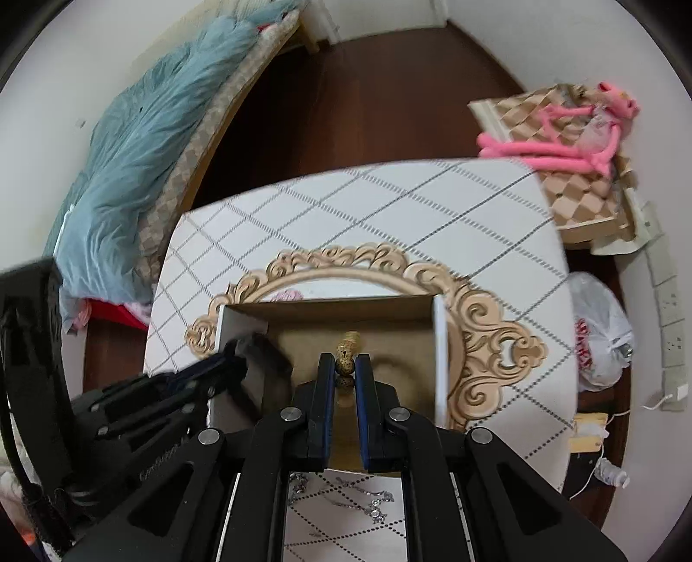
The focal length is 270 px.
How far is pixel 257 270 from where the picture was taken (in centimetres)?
30.8

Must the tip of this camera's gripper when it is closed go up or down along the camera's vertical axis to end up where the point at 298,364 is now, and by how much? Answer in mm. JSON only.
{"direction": "down", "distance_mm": 32}

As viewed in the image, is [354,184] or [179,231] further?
[179,231]

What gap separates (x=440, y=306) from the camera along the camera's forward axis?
158mm

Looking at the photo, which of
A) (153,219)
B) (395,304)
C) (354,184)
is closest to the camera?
(395,304)

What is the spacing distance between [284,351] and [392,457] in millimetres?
212

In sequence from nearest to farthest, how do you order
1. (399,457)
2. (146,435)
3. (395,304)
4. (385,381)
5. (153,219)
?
1. (399,457)
2. (146,435)
3. (395,304)
4. (385,381)
5. (153,219)

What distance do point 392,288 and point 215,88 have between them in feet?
2.829

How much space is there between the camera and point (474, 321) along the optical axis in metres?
0.213

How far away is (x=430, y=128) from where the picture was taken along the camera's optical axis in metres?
0.849

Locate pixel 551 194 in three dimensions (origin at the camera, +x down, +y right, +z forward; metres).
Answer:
(-0.218, 0.456, 0.424)

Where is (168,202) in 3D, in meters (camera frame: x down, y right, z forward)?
(-0.217, -0.414, 0.506)

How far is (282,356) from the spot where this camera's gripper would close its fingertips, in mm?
105

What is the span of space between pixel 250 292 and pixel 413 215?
0.202m

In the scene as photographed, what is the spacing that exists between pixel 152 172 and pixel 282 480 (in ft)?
2.166

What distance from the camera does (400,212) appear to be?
26.8 cm

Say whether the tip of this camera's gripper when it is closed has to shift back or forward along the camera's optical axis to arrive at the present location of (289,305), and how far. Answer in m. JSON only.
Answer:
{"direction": "forward", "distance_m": 0.085}

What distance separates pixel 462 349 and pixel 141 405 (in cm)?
25.5

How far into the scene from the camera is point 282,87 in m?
1.326

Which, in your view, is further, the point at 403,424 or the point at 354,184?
the point at 354,184

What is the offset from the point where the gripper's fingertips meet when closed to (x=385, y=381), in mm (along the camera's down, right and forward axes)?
(39, 35, 92)

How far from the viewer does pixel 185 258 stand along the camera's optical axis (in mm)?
370

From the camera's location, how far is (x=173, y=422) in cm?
9.5

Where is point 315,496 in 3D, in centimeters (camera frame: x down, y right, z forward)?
(20.1, -2.8, 20.7)

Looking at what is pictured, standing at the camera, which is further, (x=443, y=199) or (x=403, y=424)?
(x=443, y=199)

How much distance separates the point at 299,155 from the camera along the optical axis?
101.2 centimetres

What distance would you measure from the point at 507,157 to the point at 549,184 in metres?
0.118
